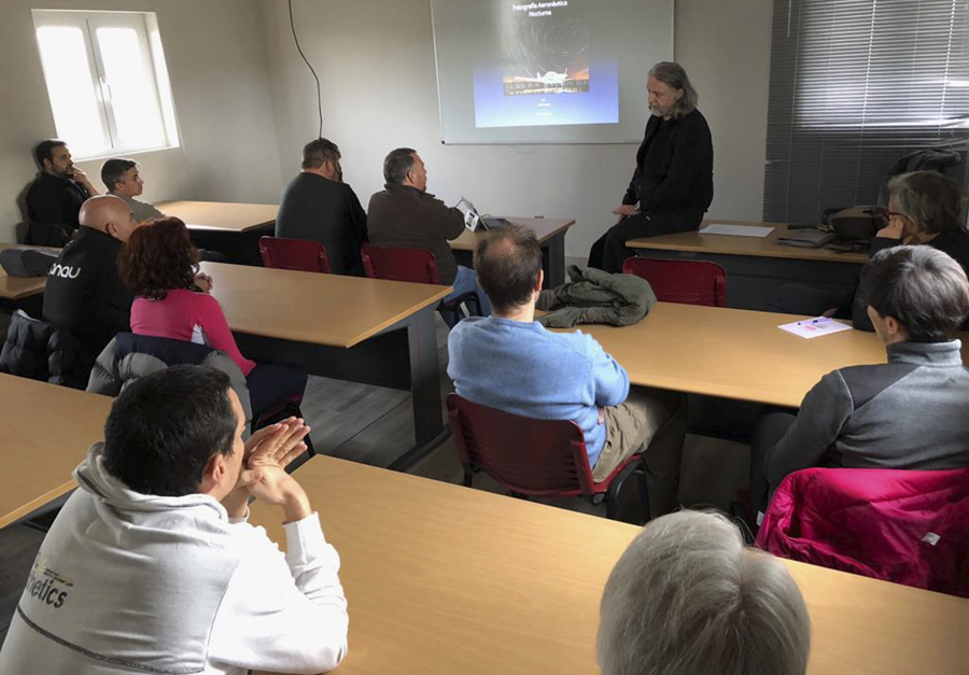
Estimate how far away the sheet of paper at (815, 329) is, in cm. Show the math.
Edges: (778, 327), (852, 328)
Real size ≈ 26.0 cm
Size in pixels = √((852 − 778)² + (328 − 327)²) = 74 px
Focal length ≈ 750 px
Depth = focal length × real size / size in pixels = 750 × 26.0 / 74 = 263.5 cm
